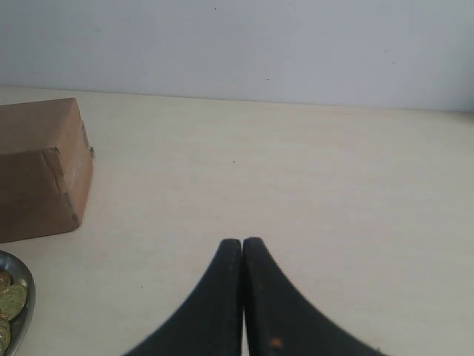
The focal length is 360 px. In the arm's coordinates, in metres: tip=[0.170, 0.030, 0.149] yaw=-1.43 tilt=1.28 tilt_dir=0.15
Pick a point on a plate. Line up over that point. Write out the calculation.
Plate: at (29, 285)
Where the gripper would land: below the picture
Error right in the picture ≈ -0.184 m
Error up in the picture ≈ 0.122 m
Picture right, in the arm's axes = (cos(yaw), sin(yaw)) = (cos(-1.43), sin(-1.43)) = (0.140, -0.990)
Picture up, in the arm's axes = (-sin(yaw), cos(yaw)) = (0.990, 0.140)
Move = error right × picture right + error up × picture up = -0.184 × (0.140, -0.990) + 0.122 × (0.990, 0.140) = (0.095, 0.199) m
New position = tip + move = (0.170, 0.030) + (0.095, 0.199) = (0.265, 0.229) m
Length of the move = √(0.095² + 0.199²) = 0.221 m
Lined up before moving (within 0.02 m)? 0.221 ≥ 0.02, so no
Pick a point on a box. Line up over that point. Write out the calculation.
Box: at (37, 167)
Where the gripper would land: below the picture
Error right in the picture ≈ -0.191 m
Error up in the picture ≈ 0.208 m
Picture right, in the arm's axes = (cos(yaw), sin(yaw)) = (cos(-1.43), sin(-1.43)) = (0.140, -0.990)
Picture up, in the arm's axes = (-sin(yaw), cos(yaw)) = (0.990, 0.140)
Move = error right × picture right + error up × picture up = -0.191 × (0.140, -0.990) + 0.208 × (0.990, 0.140) = (0.179, 0.218) m
New position = tip + move = (0.170, 0.030) + (0.179, 0.218) = (0.349, 0.248) m
Length of the move = √(0.179² + 0.218²) = 0.282 m
Lined up before moving (within 0.02 m)? 0.282 ≥ 0.02, so no
